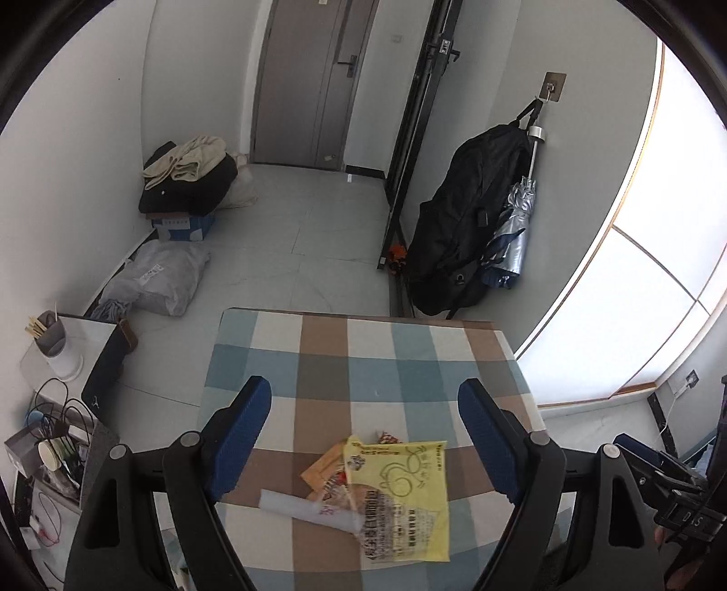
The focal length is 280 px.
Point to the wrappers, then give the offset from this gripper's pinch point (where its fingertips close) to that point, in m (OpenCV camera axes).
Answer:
(390, 495), offset (0.026, 0.134, 0.083)

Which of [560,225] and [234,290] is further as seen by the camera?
[234,290]

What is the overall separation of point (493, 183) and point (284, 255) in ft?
3.193

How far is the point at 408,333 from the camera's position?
1.326ft

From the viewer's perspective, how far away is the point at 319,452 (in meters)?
0.260

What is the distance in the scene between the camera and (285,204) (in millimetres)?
1602

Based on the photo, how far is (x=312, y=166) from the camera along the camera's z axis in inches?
89.17

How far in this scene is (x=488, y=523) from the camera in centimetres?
22.0

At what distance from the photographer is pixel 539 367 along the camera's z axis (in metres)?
0.548

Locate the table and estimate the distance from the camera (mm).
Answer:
[363, 363], 352 mm

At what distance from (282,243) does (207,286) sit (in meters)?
0.439

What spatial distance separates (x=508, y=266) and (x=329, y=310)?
68.6cm

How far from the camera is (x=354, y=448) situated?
0.781 ft

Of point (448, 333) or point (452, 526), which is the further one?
point (448, 333)

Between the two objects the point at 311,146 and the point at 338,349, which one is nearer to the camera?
the point at 338,349

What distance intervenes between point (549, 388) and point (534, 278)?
15.31 inches

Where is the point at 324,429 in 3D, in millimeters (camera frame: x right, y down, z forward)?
(-41, 128, 280)

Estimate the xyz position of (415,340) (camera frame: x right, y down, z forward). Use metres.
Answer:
(0.075, 0.044, 0.397)

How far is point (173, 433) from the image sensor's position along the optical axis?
57.0 centimetres
